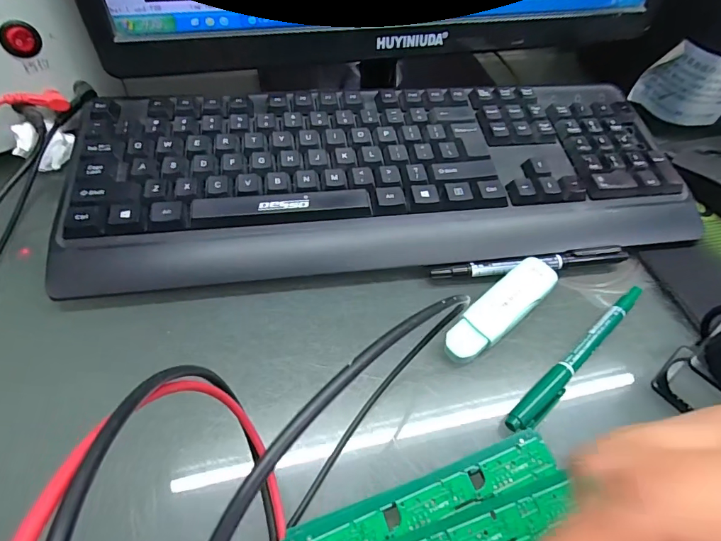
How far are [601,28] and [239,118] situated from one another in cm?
32.0

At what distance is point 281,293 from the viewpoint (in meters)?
0.269

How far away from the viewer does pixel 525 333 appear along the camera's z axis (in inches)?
10.19

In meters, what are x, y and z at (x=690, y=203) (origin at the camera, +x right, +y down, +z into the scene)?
(0.246, -0.050, 0.309)

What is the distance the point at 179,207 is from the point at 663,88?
423 millimetres

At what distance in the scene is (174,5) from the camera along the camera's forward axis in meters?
0.272

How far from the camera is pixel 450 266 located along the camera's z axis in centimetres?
27.5

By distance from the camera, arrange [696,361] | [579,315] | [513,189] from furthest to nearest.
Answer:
[513,189] → [579,315] → [696,361]

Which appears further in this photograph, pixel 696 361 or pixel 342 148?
pixel 342 148

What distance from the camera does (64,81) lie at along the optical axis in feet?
0.995

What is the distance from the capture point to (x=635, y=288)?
27.8 cm

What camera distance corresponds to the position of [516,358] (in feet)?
0.814

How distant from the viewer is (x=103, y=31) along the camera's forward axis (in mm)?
269

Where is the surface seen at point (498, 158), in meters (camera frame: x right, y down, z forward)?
(0.103, -0.084, 0.311)

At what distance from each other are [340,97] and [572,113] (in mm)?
189

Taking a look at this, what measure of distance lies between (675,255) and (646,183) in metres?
0.056

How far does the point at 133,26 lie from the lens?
27.3cm

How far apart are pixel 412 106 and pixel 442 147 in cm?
4.7

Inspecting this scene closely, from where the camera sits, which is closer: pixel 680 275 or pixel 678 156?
pixel 680 275

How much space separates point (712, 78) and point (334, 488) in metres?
0.439

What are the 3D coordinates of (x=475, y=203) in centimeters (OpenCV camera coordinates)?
(7.9, -4.6, 28.5)

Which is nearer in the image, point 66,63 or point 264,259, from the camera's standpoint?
point 264,259

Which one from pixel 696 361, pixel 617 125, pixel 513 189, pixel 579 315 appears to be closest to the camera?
pixel 696 361
